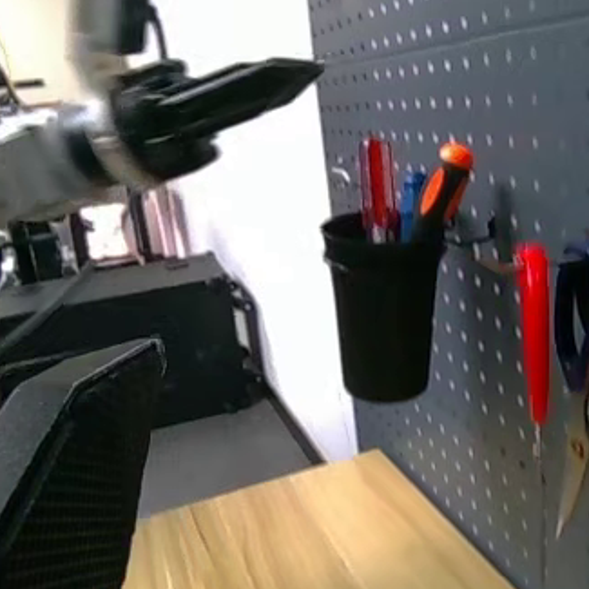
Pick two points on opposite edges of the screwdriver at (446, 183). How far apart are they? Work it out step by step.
Real span: about 5.9 cm
Opposite edges: (425, 241), (460, 146)
Span in pixels = sqrt((460 - 425)^2 + (241 - 146)^2) = 101 px
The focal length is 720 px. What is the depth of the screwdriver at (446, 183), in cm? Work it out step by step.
Depth = focal length * real span / span in pixels = 720 * 5.9 / 101 = 42.1 cm
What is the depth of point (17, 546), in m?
0.060
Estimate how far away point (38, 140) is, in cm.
40.0
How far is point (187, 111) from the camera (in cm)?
38.2
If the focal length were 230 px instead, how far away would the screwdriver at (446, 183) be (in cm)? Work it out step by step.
Depth = focal length * real span / span in pixels = 230 * 5.9 / 101 = 13.4 cm
